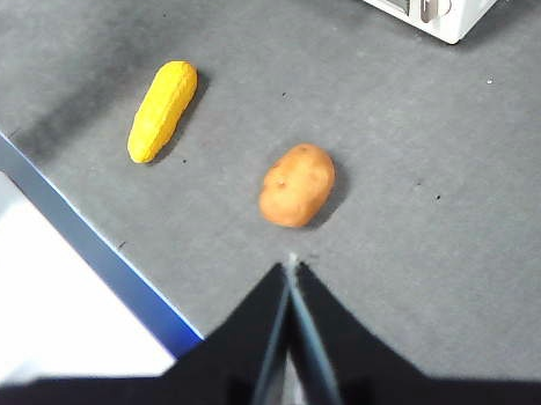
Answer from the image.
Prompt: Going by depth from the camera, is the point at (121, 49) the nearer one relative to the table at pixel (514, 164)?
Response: no

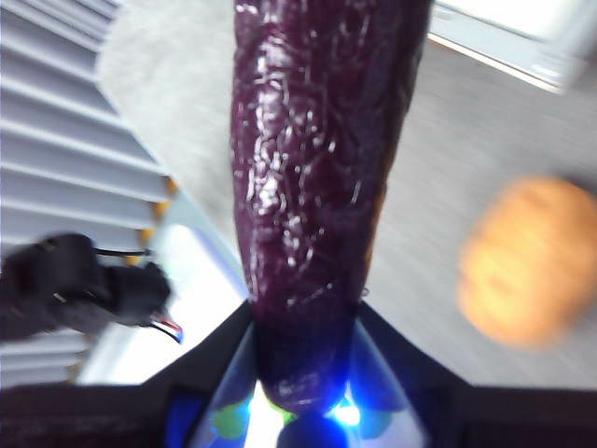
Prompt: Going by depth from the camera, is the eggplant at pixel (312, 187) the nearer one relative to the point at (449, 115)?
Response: yes

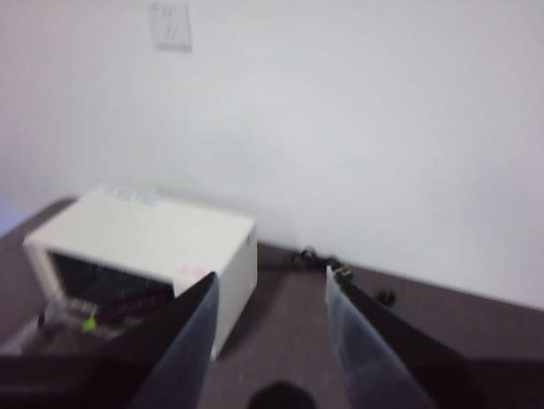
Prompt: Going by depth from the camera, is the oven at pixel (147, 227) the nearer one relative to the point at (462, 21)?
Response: no

